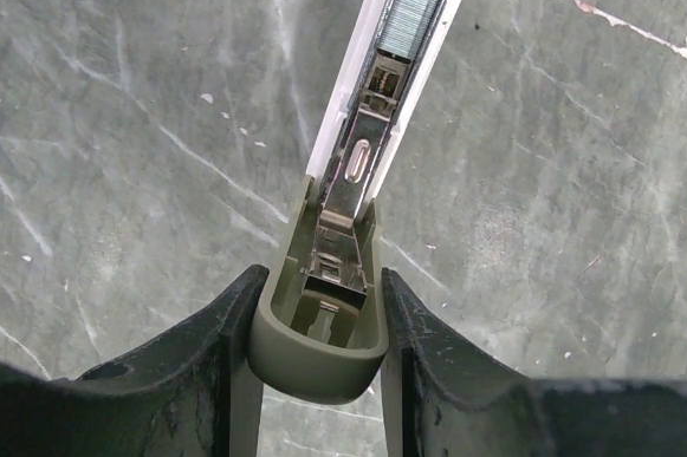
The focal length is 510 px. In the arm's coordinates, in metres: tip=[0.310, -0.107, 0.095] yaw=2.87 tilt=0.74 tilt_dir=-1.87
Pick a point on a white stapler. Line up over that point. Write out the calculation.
White stapler: at (369, 156)
Spot straight below the gripper: (326, 276)
Offset right in the picture ≈ 0.013 m
Offset up in the picture ≈ 0.034 m
Picture right, in the arm's axes = (cos(yaw), sin(yaw)) = (cos(2.87), sin(2.87)) = (-0.963, 0.268)
Picture up, in the arm's axes = (-sin(yaw), cos(yaw)) = (-0.268, -0.963)
Move = offset right · picture right + offset up · picture up = 0.013 · (-0.963, 0.268) + 0.034 · (-0.268, -0.963) = (-0.022, -0.029) m
Target = tip + move = (0.310, -0.107) + (-0.022, -0.029) = (0.288, -0.136) m
Length of the move = √((-0.022)² + (-0.029)²) = 0.036 m
Lined up already (within 0.02 m)? 0.036 ≥ 0.02, so no
